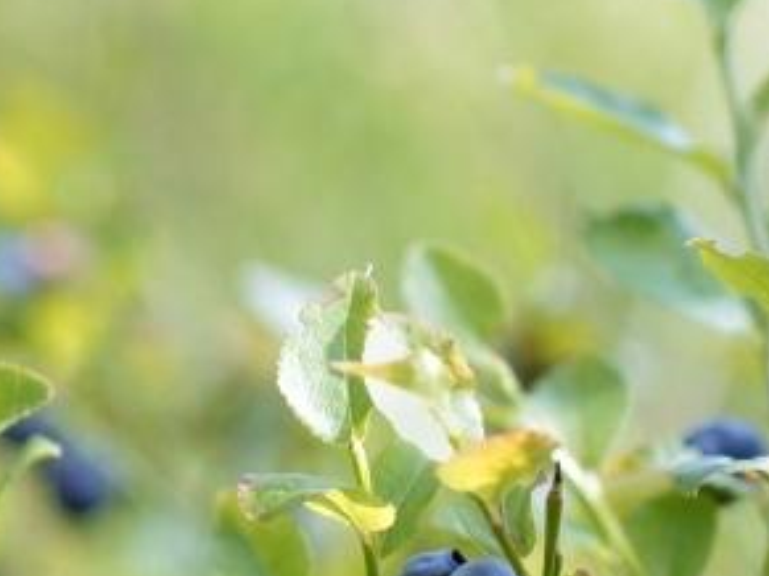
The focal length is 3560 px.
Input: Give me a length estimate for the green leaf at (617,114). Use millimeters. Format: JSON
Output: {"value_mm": 21}
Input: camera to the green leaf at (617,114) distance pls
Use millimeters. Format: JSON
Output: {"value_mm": 315}
